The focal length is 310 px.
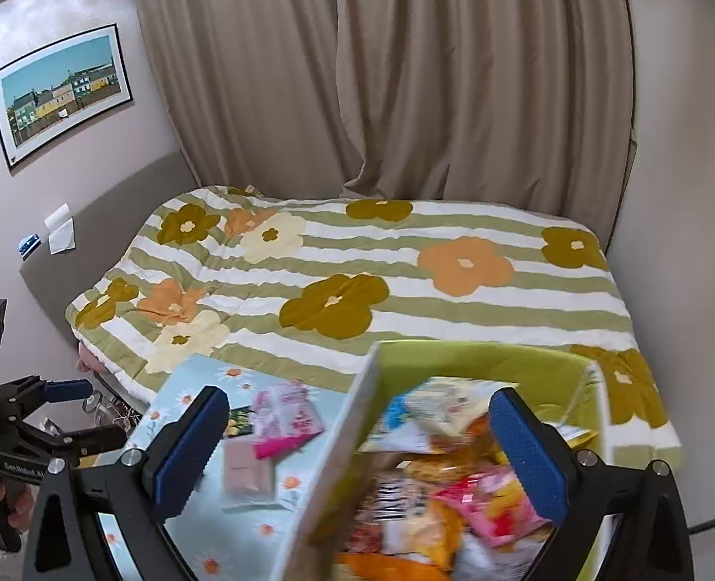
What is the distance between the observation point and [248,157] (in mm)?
1526

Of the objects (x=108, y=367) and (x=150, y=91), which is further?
(x=150, y=91)

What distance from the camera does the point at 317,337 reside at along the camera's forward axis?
767 millimetres

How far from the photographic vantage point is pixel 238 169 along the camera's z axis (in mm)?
1589

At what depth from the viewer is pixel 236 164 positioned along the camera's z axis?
61.54 inches

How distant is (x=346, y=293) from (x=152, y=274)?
77.0cm

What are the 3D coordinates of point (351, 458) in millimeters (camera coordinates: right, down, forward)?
(-6, 166, 278)

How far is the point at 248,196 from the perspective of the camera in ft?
5.090

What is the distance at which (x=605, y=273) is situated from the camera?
2.418ft

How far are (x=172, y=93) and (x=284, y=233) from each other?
113.4 cm

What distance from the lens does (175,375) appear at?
493 mm

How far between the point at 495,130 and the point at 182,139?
156.8 centimetres

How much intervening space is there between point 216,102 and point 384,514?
176.1 cm

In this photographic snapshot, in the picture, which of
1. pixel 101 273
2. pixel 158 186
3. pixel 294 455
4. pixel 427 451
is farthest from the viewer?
pixel 158 186

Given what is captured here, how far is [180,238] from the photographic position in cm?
116.8

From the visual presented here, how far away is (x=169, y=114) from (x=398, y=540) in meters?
1.906

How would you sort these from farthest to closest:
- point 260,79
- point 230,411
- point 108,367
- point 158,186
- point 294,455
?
point 158,186 > point 260,79 > point 108,367 > point 230,411 > point 294,455

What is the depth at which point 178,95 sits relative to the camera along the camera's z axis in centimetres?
124.0

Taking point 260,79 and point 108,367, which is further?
point 260,79

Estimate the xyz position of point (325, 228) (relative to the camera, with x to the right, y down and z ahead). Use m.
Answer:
(-0.121, -0.232, 1.151)

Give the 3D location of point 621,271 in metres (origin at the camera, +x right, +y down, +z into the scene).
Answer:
(1.019, -0.084, 0.875)

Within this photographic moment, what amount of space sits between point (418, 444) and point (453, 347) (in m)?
0.108

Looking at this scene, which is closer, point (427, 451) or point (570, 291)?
point (427, 451)
